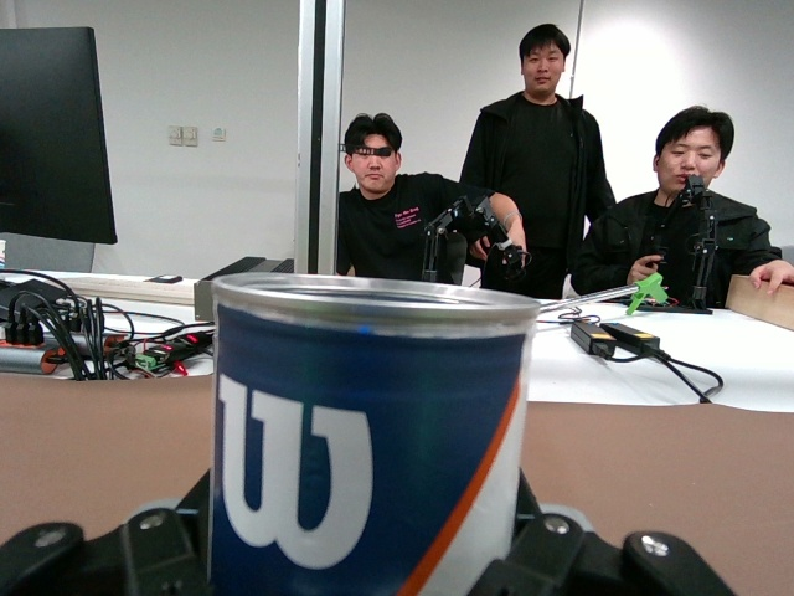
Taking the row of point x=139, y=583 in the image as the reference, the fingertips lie above it.
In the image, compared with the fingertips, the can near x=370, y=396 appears higher.
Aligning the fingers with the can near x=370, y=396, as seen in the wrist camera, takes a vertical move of 53 mm up.
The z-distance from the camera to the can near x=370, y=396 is 83 mm.
